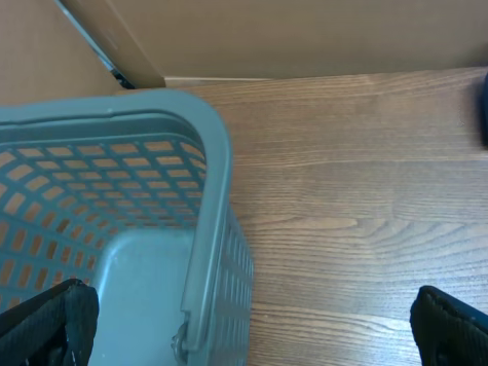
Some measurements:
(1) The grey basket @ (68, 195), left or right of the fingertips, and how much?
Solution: Left by 0.220 metres.
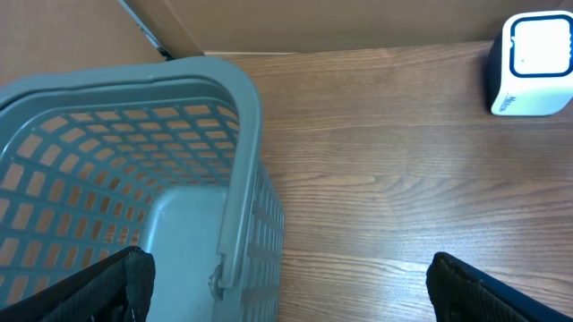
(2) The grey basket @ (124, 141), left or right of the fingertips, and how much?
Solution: Left by 0.202 metres.
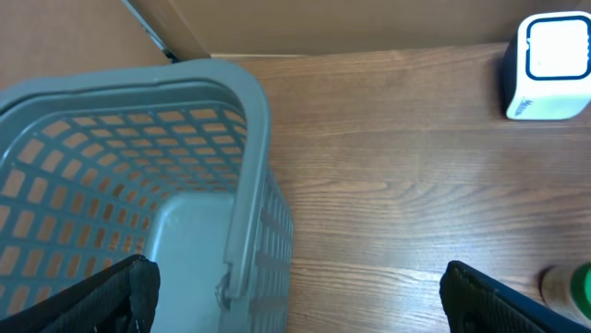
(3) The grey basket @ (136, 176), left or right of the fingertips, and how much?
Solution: Left by 0.226 metres.
